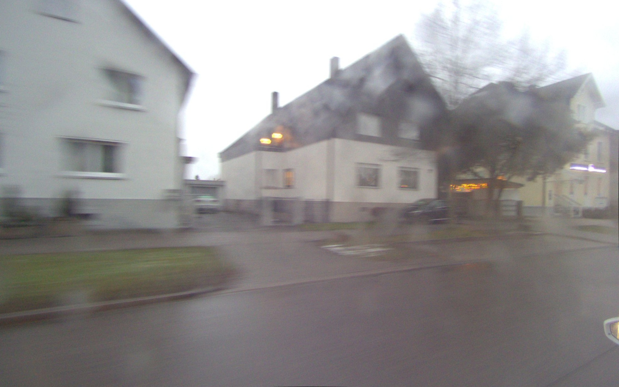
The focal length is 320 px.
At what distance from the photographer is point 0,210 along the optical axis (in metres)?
10.6

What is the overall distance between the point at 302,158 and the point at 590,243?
14.3 m

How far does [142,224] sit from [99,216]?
4.81 ft

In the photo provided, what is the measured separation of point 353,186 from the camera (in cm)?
1783

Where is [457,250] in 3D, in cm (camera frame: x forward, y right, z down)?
(932, 430, 154)

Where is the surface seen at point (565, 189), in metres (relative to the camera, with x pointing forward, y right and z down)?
(29.64, 23.73, -0.56)

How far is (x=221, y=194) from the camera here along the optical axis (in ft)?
102

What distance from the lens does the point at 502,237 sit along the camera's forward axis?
1279cm

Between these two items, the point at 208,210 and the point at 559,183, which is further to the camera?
the point at 559,183

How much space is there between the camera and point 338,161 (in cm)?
1727

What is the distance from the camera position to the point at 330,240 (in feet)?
32.4

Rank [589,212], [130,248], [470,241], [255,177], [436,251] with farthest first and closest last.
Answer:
[589,212] → [255,177] → [470,241] → [436,251] → [130,248]

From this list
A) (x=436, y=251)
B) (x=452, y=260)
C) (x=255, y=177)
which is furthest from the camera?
(x=255, y=177)

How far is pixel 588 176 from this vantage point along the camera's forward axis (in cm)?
3167

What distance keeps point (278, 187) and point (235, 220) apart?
7.60m

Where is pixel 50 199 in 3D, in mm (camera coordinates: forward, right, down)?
(11230, -9242, 131)

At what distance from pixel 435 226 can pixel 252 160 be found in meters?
13.8

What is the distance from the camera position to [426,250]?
903cm

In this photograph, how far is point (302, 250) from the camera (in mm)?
8510

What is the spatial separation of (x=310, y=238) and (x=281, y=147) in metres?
13.1

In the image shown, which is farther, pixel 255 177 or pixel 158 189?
pixel 255 177

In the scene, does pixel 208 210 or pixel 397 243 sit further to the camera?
pixel 208 210

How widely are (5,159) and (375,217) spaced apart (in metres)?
15.4
